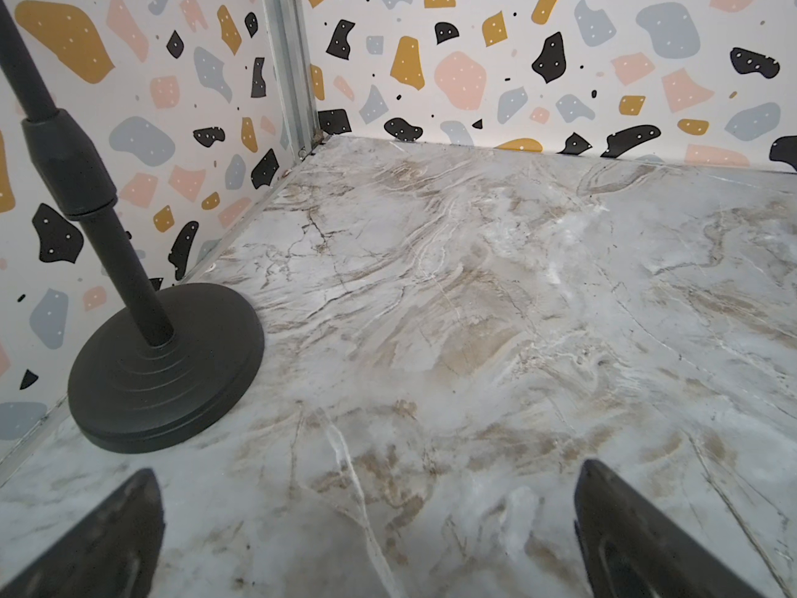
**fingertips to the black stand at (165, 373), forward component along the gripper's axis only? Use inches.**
4.7 in.

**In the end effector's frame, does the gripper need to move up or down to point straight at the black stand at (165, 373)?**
Down.

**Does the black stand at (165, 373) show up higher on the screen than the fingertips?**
Yes.

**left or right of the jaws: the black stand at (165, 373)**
Left.

